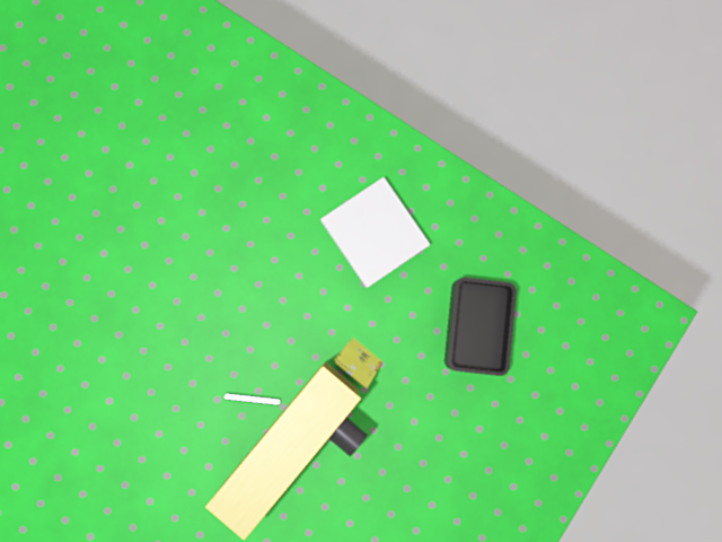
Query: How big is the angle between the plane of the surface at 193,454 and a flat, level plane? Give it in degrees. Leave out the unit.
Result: 0
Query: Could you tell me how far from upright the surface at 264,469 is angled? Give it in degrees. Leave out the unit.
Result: 90
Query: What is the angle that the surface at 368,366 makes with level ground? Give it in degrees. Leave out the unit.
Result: 63
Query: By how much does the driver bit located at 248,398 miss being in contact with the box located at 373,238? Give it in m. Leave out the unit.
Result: 0.17
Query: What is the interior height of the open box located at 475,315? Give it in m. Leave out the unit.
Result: 0.03
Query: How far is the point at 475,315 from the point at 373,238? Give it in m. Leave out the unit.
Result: 0.16
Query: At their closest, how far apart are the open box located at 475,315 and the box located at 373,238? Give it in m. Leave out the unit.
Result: 0.05
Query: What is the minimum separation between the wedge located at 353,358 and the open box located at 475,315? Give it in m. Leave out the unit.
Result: 0.07
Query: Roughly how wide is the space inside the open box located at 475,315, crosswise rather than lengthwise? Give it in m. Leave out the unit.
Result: 0.06
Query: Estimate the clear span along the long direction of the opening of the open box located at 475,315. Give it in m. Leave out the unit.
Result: 0.10
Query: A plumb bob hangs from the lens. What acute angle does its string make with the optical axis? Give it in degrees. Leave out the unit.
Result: 5
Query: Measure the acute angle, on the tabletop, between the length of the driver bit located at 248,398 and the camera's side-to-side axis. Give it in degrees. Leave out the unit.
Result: 6
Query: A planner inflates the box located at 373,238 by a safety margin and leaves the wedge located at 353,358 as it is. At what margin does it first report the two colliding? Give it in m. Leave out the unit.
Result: 0.06
